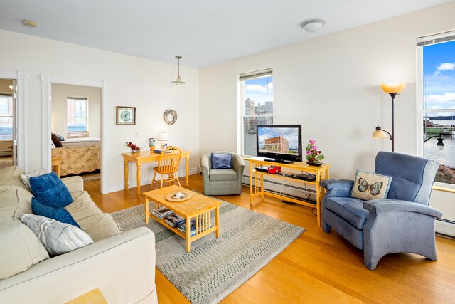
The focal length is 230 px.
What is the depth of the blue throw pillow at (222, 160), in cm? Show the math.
Edges: (210, 161), (231, 161)
Actual size ≈ 40.2 cm
Apparent size = 231 - 210 = 21 px
Depth = focal length * actual size / apparent size = 230 * 40.2 / 21 = 440.3 cm
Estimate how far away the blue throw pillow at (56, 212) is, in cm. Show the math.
Edges: (31, 209), (81, 227)
Actual size ≈ 37.4 cm
Apparent size = sqrt((81 - 31)^2 + (227 - 209)^2) = 53 px
Depth = focal length * actual size / apparent size = 230 * 37.4 / 53 = 162.3 cm
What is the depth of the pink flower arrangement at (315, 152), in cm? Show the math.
Edges: (313, 139), (313, 164)
Actual size ≈ 33.7 cm
Apparent size = 164 - 139 = 25 px
Depth = focal length * actual size / apparent size = 230 * 33.7 / 25 = 310.0 cm
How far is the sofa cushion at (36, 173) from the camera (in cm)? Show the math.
Edges: (25, 186), (45, 169)
Actual size ≈ 29.3 cm
Apparent size = sqrt((45 - 25)^2 + (186 - 169)^2) = 26 px
Depth = focal length * actual size / apparent size = 230 * 29.3 / 26 = 259.2 cm
